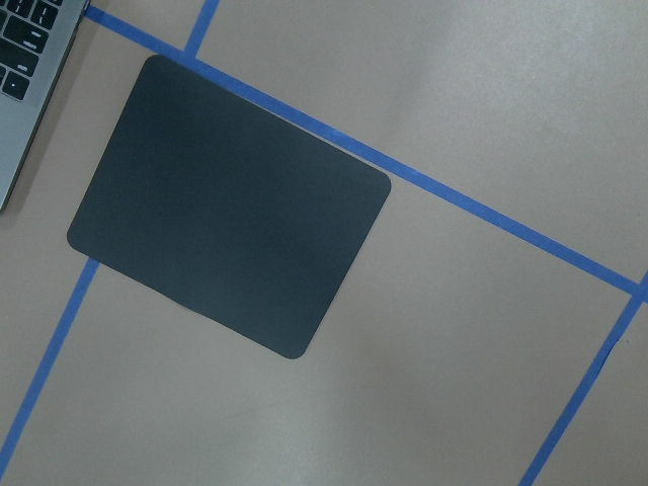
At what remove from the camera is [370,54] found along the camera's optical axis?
34.9 cm

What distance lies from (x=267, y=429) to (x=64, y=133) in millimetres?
285

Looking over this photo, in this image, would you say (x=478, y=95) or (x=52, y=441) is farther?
(x=52, y=441)

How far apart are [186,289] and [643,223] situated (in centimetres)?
36.0

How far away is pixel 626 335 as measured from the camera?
369 mm

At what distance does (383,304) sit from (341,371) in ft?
0.211

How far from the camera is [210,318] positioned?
14.74 inches

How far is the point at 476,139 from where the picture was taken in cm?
35.4

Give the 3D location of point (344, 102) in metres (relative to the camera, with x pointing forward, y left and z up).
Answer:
(0.353, -0.015, 0.105)

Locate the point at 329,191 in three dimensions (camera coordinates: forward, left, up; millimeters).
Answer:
(361, -4, 38)

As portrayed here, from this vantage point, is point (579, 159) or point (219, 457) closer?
point (579, 159)

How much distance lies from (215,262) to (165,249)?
0.132 ft

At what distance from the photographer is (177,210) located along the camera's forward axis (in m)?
0.365

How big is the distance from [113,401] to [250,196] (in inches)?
8.03

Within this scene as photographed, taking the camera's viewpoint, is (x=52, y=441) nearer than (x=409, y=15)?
No

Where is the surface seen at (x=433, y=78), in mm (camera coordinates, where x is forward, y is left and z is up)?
(350, -82, 122)

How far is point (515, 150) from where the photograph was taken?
13.96 inches

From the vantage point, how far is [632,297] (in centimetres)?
36.6

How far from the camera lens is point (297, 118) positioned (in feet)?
1.165

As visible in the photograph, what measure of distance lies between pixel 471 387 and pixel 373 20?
0.295m

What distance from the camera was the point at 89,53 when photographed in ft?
1.158
